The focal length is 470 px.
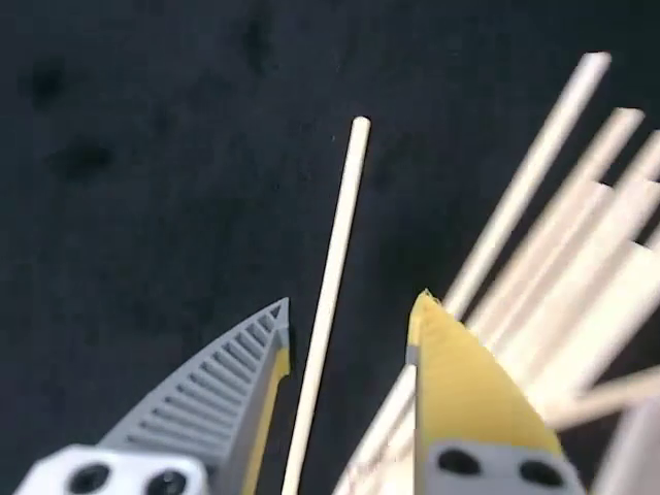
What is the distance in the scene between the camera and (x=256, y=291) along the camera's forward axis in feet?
0.592

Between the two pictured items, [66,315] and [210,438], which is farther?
[66,315]

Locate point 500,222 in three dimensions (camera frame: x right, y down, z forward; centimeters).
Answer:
(6.8, -0.7, 17.6)

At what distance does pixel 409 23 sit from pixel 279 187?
7.7 cm

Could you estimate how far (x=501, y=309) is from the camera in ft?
0.580

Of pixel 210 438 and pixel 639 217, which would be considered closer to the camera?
pixel 210 438

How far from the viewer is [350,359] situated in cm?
18.0

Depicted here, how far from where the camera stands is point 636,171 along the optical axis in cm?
17.3

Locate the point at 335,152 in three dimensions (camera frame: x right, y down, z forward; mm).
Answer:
(6, -34, 177)

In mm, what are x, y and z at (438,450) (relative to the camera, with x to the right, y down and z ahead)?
(20, 35, 79)

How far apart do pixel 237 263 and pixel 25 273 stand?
8.4 cm

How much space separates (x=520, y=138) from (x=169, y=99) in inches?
5.20

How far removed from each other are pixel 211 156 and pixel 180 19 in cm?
5.3

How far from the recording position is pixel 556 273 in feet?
0.576

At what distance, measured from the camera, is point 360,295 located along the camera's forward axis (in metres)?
0.179

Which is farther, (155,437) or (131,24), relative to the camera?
(131,24)

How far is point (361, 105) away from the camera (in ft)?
0.577

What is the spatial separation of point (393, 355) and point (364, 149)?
0.260 ft

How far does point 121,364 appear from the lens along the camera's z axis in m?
0.184

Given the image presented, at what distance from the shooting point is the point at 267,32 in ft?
0.579

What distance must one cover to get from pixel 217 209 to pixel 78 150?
0.190ft
